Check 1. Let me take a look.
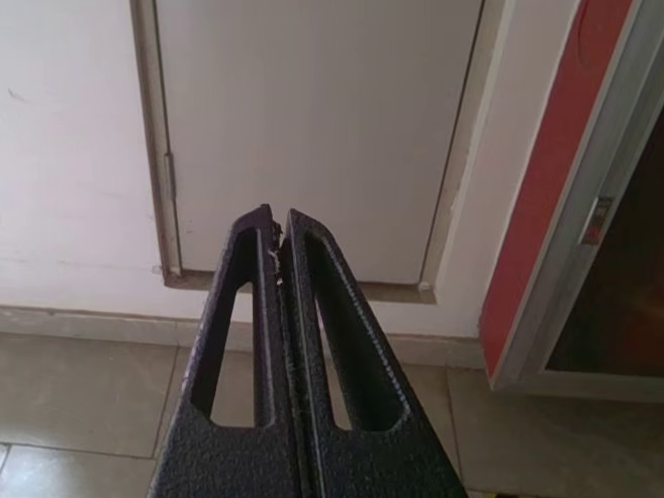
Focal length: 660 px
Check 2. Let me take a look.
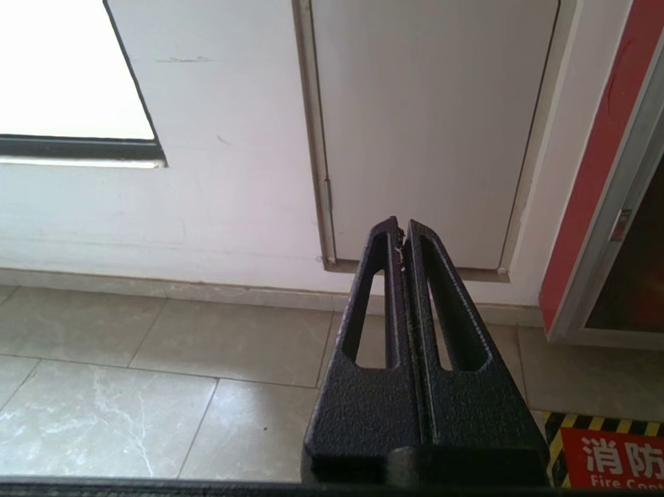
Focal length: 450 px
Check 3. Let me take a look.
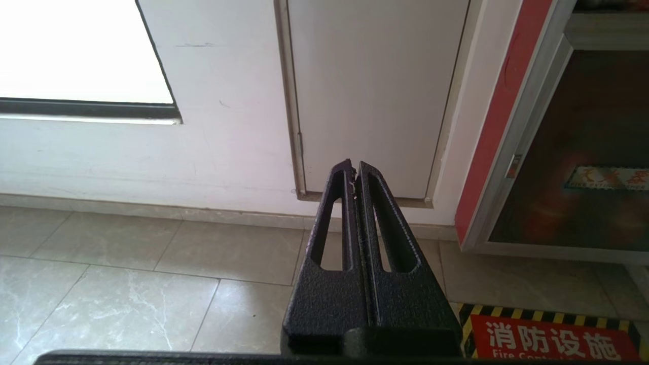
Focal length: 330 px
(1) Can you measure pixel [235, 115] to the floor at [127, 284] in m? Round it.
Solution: The distance is about 0.85 meters.
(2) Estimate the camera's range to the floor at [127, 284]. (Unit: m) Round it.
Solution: It's roughly 1.37 meters from the lens.
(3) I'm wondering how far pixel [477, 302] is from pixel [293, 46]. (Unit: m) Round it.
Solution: It's about 1.13 meters.
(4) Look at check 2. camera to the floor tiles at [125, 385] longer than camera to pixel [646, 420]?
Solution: yes
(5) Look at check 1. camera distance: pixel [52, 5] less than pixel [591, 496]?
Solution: yes
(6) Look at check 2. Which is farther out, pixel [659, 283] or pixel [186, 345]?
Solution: Pixel [186, 345] lies farther out.
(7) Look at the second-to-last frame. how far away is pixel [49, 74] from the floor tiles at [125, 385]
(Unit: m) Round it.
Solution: Roughly 0.90 meters.
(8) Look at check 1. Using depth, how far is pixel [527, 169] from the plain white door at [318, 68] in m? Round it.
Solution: It's about 0.39 meters.
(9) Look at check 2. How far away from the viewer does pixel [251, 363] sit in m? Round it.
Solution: Looks like 1.42 meters.
